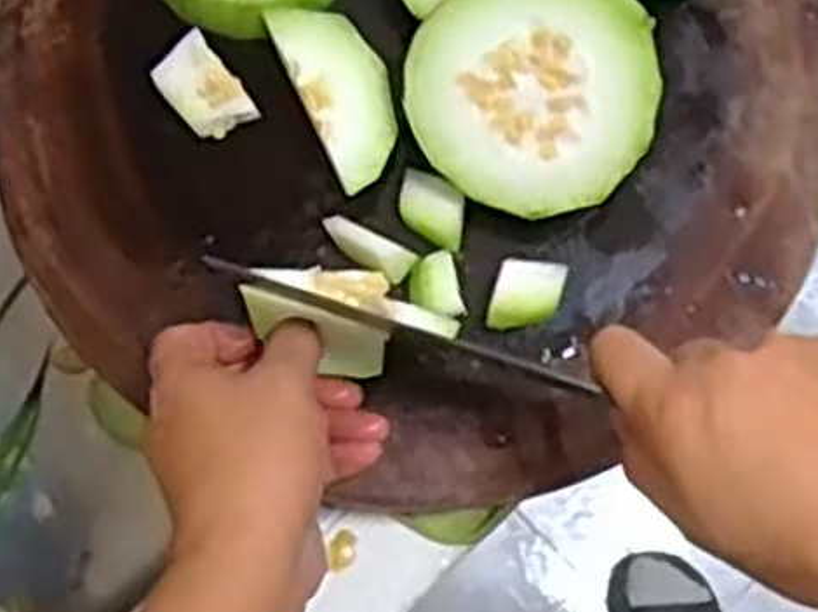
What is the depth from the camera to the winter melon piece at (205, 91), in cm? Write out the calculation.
Opposite edges: (185, 33), (256, 121)
Actual size parallel to the image plane ≈ 5.0 cm
Size in pixels = √((256 − 185)² + (121 − 33)²) = 113 px
Focal length ≈ 1210 px
Distance = focal length × actual size / size in pixels = 1210 × 5.0 / 113 = 53.5 cm
